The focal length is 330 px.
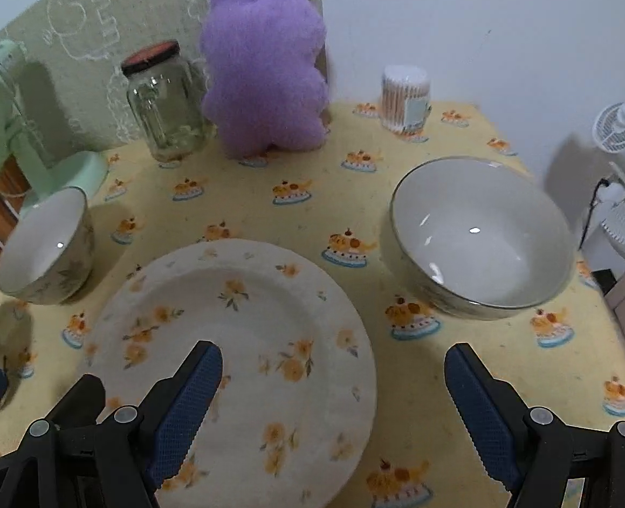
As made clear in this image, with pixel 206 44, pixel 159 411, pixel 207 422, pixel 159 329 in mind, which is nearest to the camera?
pixel 159 411

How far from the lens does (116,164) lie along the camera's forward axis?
1.292 feet

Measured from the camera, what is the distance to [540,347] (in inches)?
7.63

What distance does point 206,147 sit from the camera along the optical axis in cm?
38.5

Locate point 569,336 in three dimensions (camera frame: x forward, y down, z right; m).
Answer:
(0.193, 0.064, 0.196)

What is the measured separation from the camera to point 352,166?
329mm

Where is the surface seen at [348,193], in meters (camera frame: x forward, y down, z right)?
(0.305, -0.056, 0.033)

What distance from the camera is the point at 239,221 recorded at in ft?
0.979

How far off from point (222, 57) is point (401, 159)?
0.215 meters

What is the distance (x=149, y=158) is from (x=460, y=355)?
16.77 inches

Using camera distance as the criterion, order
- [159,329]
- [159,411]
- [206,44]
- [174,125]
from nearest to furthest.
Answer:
[159,411] < [159,329] < [206,44] < [174,125]

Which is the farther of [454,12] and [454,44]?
[454,44]

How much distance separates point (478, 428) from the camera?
0.075 metres

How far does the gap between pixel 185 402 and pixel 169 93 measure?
1.096ft

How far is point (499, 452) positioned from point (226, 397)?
0.179 meters

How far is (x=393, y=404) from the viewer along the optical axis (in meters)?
0.188

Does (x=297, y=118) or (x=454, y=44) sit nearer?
(x=297, y=118)

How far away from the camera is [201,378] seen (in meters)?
0.096

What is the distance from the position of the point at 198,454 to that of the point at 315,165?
28.2 cm

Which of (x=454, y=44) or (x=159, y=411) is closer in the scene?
(x=159, y=411)

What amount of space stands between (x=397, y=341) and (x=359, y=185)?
6.23 inches

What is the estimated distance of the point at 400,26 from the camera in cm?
33.7

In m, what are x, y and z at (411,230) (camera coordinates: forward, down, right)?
(0.214, -0.016, 0.066)
